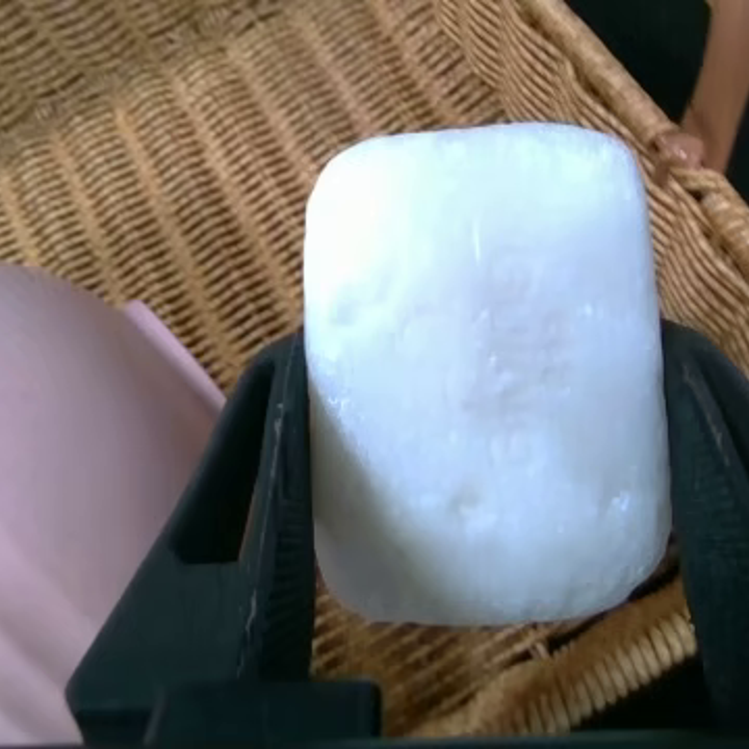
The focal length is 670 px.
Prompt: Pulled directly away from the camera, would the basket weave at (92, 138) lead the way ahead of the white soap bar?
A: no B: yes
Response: B

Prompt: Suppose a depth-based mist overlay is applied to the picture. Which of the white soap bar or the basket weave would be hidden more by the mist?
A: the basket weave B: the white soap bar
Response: A

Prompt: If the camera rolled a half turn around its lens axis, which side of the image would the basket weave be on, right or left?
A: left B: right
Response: B

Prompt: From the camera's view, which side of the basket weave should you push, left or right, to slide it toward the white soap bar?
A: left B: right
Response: A

